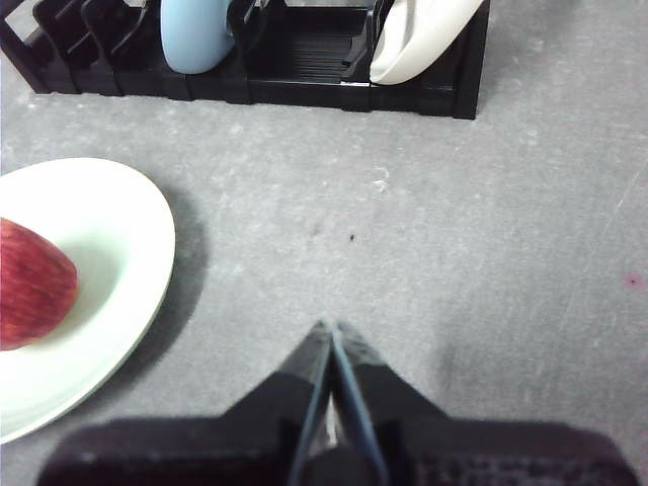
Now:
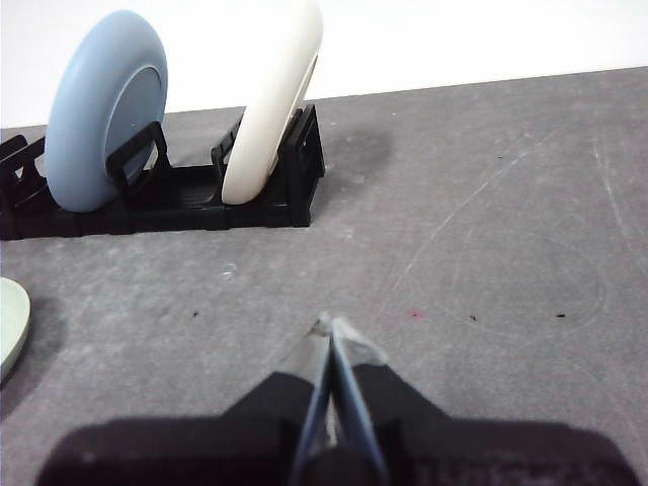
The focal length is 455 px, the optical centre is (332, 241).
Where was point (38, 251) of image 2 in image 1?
[148, 117]
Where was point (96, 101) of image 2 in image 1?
out of view
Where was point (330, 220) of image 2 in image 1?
[503, 112]
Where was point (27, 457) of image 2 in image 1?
[207, 398]
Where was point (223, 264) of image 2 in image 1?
[372, 168]
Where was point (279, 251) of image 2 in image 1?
[442, 156]
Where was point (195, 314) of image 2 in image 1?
[352, 238]
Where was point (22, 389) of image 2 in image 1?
[180, 310]
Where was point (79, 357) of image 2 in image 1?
[232, 278]
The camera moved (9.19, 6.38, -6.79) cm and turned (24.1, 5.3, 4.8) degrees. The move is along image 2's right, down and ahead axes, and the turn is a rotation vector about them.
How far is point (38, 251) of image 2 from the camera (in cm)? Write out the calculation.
Match in image 1: (148, 117)
Lens distortion: small
Without the rotation = (148, 117) rotated by (-24.1, -5.3, -4.8) degrees = (98, 329)
Disparity in y = 329 - 251 = 78 px
Pixels from centre = 329 - 241 = 88 px
Depth = (focal length * move down - pixels from centre * move ahead) / disparity = (455 * 6.38 - 88 * (-6.79)) / 78 = (2902.9 - (-597.52)) / 78 = 3500.42 / 78 = 44.9 cm
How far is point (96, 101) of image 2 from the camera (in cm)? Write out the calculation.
Match in image 1: out of view, so can't triangulate
Depth: about 36.8 cm
